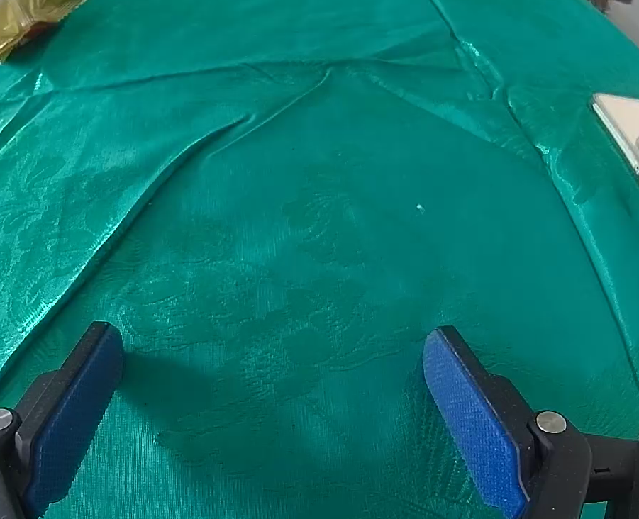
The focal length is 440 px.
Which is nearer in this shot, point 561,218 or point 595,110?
point 561,218

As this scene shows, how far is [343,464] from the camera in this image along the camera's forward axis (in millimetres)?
107

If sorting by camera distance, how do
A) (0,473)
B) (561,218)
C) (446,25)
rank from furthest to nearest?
(446,25), (561,218), (0,473)

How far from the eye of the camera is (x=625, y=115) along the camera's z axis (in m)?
0.20

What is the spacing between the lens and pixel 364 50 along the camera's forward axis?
212 mm

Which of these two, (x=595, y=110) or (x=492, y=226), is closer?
(x=492, y=226)

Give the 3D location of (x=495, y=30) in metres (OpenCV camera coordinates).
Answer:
(0.122, -0.147, 0.246)

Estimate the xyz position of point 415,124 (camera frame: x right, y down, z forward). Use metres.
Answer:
(0.043, -0.058, 0.182)

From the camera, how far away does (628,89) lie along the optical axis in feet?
0.76

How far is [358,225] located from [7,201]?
0.450 feet

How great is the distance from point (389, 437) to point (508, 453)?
0.05 m

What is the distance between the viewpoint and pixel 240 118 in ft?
0.57

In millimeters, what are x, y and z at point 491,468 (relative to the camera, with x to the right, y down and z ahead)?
(34, 41, 74)

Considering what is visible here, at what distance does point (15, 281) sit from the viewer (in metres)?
0.12

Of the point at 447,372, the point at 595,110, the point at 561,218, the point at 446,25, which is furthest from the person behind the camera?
the point at 446,25

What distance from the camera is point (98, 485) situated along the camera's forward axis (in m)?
0.10

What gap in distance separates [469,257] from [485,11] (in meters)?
0.22

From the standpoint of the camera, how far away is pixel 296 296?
133 millimetres

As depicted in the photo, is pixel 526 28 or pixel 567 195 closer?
pixel 567 195

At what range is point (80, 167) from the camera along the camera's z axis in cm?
15.3

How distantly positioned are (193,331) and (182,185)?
2.28 inches

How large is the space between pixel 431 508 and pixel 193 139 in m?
0.15

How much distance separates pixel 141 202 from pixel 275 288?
59 mm
